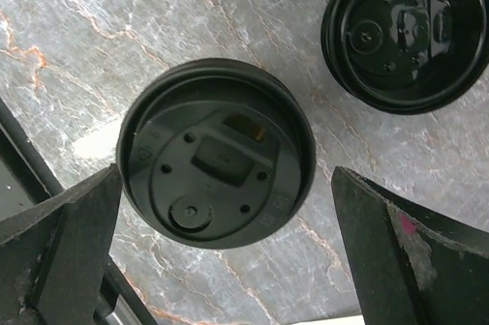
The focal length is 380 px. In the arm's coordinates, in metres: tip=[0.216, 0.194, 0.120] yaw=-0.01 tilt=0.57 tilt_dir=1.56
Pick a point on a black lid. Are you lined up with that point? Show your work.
Black lid: at (410, 31)
Where the gripper would land: (225, 170)
Error right in the image ≈ 0.106 m
Error up in the image ≈ 0.051 m
Image right, in the arm's axes = (cos(yaw), sin(yaw)) = (cos(-0.01), sin(-0.01)) = (1.000, -0.010)
Image up, in the arm's axes = (-sin(yaw), cos(yaw)) = (0.010, 1.000)
Move = error right * image right + error up * image up = 0.106 * (1.000, -0.010) + 0.051 * (0.010, 1.000) = (0.107, 0.050) m
Goal = tip + move = (0.216, 0.194) + (0.107, 0.050) = (0.323, 0.244) m
Distance to move = sqrt(0.107^2 + 0.050^2) = 0.118 m
Lined up (within 0.02 m)? 0.118 >= 0.02, so no
